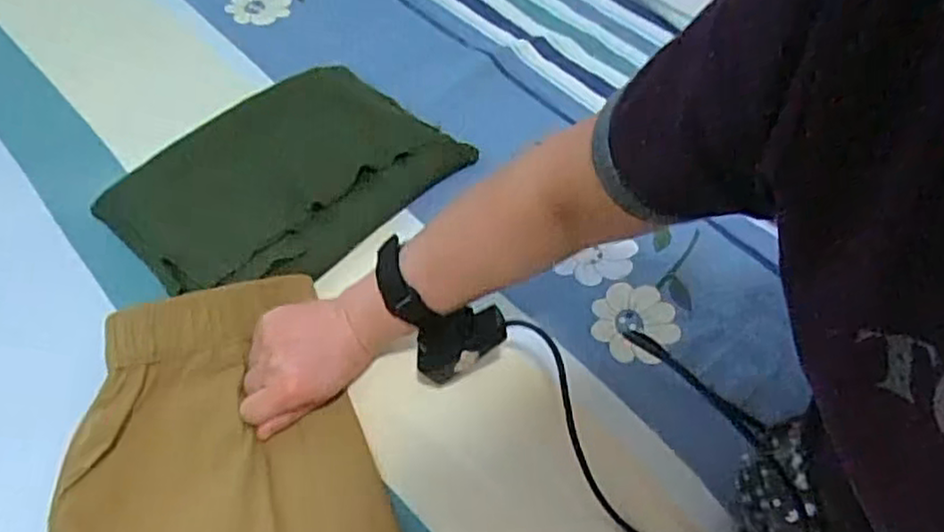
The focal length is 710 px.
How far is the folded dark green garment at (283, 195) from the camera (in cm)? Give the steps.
Edge pixels: (158, 281), (407, 110)
Physical span ≈ 27.9 cm
Span in the image = √((407 - 158)² + (281 - 110)²) = 302 px
Distance from the camera = focal length × physical span / span in the image = 710 × 27.9 / 302 = 65.6 cm
